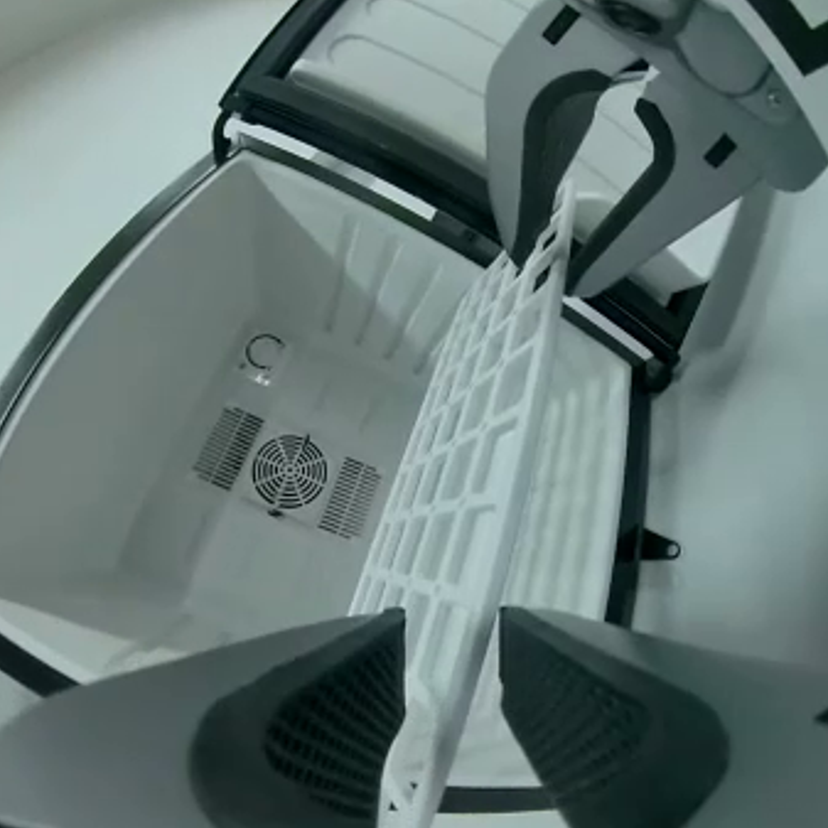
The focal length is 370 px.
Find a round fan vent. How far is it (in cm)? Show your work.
Position in the image: (291, 470)
Edges: (256, 485), (325, 458)
Apparent size = √((325 - 256)² + (485 - 458)²) = 74 px
Actual size ≈ 8.0 cm
Distance = focal length · actual size / apparent size = 370 · 8.0 / 74 = 40.0 cm
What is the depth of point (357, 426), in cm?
43.1
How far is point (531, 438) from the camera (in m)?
0.12
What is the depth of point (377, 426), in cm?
44.1
